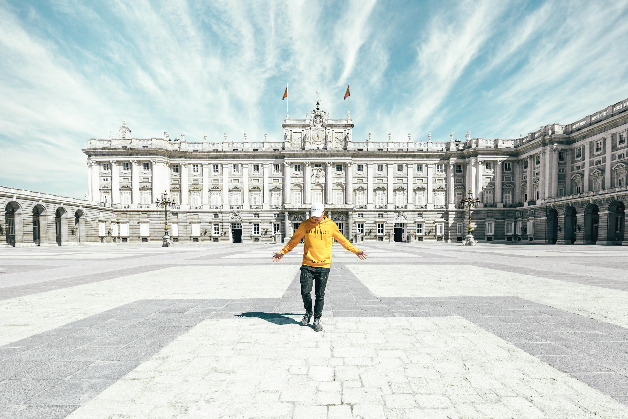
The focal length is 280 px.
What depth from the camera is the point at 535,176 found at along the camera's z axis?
39.4 meters

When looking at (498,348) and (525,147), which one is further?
(525,147)

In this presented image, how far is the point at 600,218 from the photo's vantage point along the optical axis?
30.4m

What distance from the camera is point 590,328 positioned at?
3.98m

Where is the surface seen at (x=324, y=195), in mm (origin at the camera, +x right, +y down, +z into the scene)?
(1649, -2161, 43219)

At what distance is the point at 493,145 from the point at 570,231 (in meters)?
15.7

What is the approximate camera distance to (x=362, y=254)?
181 inches

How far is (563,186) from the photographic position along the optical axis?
1458 inches

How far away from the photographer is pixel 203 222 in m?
43.2

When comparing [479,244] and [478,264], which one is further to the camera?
[479,244]

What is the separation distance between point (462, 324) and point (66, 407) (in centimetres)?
463

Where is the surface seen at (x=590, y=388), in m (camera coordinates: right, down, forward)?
(2.45, 1.58, 2.50)

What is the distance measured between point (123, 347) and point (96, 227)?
1776 inches

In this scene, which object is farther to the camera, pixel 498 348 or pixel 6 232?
pixel 6 232

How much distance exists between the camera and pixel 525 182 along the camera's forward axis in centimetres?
4131

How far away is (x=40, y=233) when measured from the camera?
32594 millimetres

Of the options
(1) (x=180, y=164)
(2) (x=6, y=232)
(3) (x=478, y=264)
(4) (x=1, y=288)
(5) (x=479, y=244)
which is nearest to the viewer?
(4) (x=1, y=288)

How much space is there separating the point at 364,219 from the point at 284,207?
40.8 feet

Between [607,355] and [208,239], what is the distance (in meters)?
44.4

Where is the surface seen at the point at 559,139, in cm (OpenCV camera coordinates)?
(3160, -904, 3631)

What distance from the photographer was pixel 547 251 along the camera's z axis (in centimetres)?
2028

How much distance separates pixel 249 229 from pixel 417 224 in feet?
84.8

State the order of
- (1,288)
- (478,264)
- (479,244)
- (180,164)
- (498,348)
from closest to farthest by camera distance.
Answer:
(498,348), (1,288), (478,264), (479,244), (180,164)
